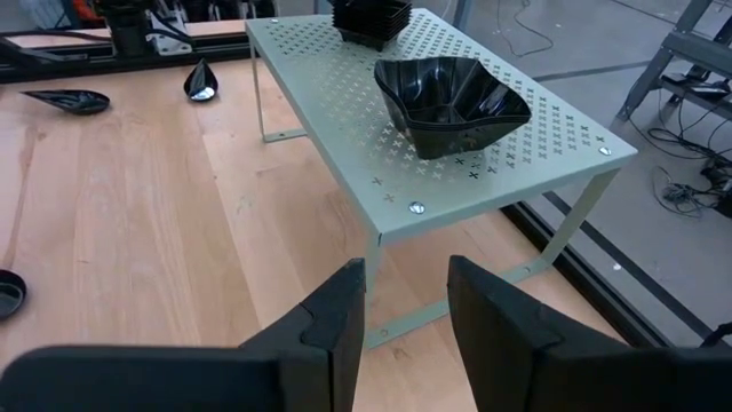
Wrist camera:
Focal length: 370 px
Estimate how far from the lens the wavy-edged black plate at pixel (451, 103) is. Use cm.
29.3 cm
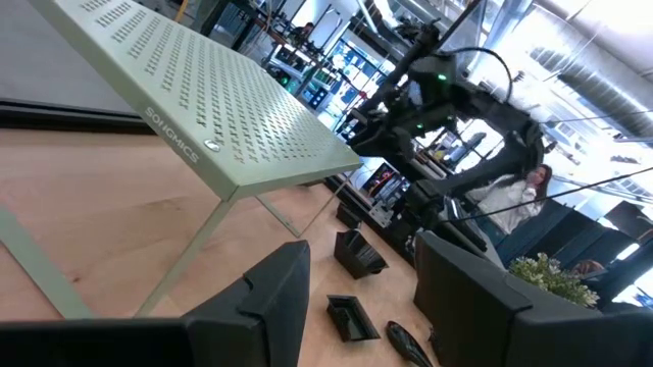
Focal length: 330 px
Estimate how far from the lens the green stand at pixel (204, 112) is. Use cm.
20.6 cm
